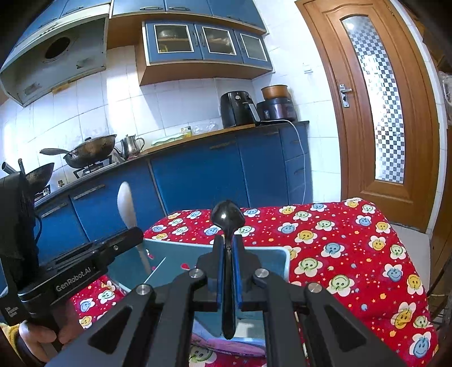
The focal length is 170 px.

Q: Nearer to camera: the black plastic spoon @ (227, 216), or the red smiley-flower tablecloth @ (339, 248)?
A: the black plastic spoon
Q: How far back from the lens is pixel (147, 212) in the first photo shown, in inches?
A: 27.0 in
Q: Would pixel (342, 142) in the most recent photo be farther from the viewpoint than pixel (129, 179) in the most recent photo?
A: yes
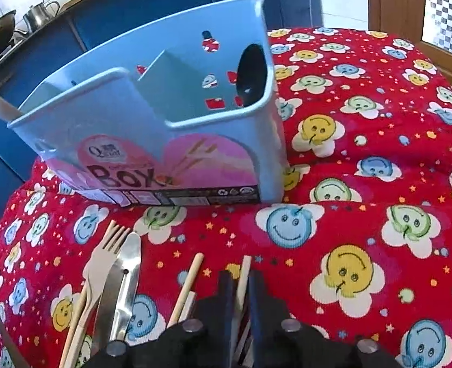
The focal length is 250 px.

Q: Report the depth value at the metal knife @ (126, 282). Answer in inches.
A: 5.4 in
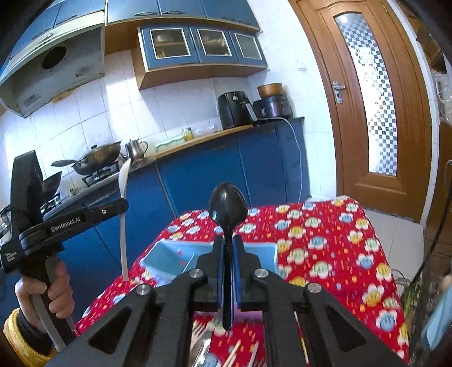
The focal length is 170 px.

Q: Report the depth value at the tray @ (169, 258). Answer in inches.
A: 10.7 in
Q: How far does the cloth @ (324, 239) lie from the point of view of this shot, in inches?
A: 12.0 in
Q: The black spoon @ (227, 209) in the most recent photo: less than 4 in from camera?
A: no
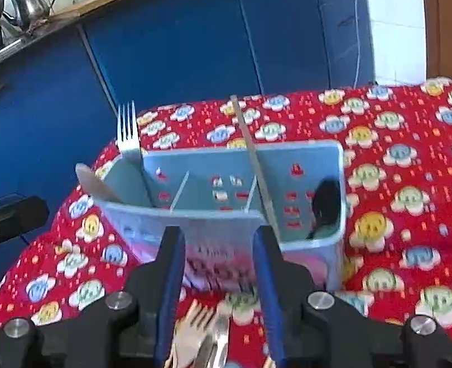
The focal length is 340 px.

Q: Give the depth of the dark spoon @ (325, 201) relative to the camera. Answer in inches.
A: 10.1 in
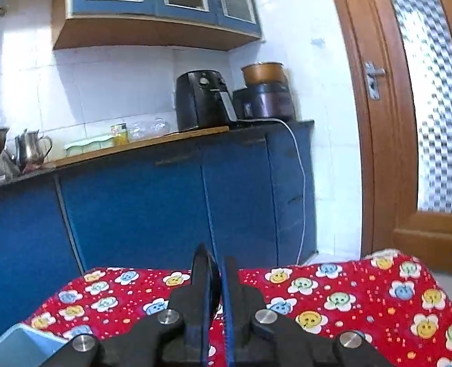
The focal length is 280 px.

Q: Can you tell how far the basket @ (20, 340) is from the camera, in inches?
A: 5.3 in
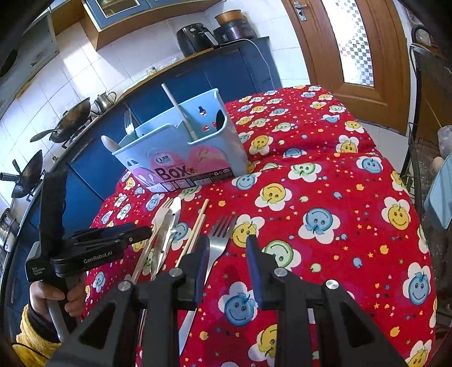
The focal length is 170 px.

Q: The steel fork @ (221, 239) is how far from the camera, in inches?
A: 6.7 in
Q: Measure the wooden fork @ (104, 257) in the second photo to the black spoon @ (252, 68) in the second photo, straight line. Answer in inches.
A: 6.0 in
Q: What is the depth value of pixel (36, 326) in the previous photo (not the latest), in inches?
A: 10.9 in
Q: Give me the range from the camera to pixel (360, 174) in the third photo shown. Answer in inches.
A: 42.3 in
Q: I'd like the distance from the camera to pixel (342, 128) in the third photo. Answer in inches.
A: 41.0 in
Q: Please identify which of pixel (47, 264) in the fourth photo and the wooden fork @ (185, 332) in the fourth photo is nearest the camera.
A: the wooden fork @ (185, 332) in the fourth photo
